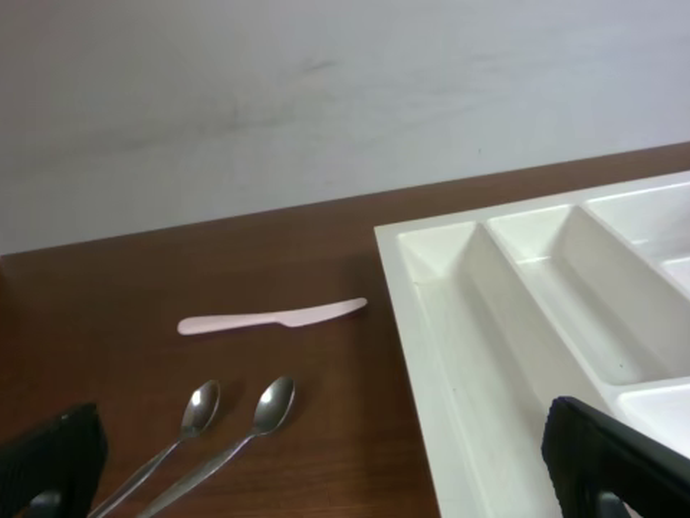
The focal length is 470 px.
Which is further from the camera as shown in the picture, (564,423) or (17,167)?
(17,167)

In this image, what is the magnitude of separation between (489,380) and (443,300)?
0.098 meters

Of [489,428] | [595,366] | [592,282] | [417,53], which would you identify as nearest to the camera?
[489,428]

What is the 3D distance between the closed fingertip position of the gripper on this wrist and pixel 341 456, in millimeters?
206

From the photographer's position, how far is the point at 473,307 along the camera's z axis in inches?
15.30

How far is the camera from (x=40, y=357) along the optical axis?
0.428m

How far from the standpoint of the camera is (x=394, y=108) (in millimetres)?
574

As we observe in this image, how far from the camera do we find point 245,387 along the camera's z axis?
347 mm

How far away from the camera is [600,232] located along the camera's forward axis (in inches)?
14.60

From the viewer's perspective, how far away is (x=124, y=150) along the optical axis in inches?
23.56

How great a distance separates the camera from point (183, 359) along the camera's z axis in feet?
1.277

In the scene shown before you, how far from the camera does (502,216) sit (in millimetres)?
410

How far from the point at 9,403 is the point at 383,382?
31.4 centimetres

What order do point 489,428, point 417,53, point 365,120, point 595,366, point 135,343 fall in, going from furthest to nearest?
point 365,120
point 417,53
point 135,343
point 595,366
point 489,428

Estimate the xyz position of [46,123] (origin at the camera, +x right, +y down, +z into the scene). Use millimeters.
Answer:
(-383, -175, 582)

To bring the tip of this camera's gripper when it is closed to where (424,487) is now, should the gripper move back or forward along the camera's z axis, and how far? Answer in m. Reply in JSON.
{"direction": "forward", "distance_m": 0.163}

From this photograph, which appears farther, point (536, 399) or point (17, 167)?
point (17, 167)

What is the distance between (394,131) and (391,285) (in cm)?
29.3

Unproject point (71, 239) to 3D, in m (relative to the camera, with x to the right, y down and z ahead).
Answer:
(-0.398, -0.028, 0.660)

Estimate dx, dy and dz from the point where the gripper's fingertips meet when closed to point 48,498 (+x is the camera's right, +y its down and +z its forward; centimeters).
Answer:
(-4.7, 0.8, -1.6)

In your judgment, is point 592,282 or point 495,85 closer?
point 592,282

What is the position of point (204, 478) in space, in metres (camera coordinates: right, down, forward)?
(-0.087, 0.136, 0.284)

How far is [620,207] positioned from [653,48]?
26.2 centimetres

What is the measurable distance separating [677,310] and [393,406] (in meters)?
0.185

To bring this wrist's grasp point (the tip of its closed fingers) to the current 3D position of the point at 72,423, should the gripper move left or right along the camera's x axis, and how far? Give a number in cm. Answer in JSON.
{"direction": "left", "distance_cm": 4.5}

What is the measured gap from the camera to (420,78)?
0.558 meters

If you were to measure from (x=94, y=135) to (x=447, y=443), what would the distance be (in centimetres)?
57.8
